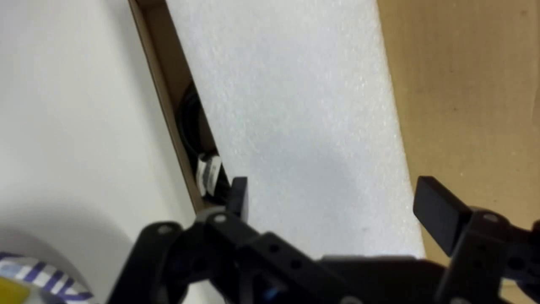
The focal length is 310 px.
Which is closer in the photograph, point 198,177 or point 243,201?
point 243,201

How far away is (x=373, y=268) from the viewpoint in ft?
0.30

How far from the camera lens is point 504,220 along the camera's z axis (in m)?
0.12

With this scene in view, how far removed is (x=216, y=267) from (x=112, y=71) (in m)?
0.16

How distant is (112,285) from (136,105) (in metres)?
0.14

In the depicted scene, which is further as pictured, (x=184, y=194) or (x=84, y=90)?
(x=184, y=194)

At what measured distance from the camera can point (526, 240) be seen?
11.1 cm

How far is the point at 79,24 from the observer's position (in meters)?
0.20

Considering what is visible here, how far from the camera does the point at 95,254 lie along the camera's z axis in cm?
22.5

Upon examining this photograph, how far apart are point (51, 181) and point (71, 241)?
4.5 cm

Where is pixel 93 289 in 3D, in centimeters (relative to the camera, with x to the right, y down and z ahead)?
(-13.3, 10.1, 23.0)

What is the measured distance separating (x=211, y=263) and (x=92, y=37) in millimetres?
172

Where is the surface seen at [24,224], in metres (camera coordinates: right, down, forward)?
(-0.168, 0.048, 0.210)

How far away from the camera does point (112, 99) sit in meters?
0.21

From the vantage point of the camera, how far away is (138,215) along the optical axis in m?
0.23

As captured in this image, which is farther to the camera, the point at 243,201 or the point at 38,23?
the point at 38,23

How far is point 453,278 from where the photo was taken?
0.08m
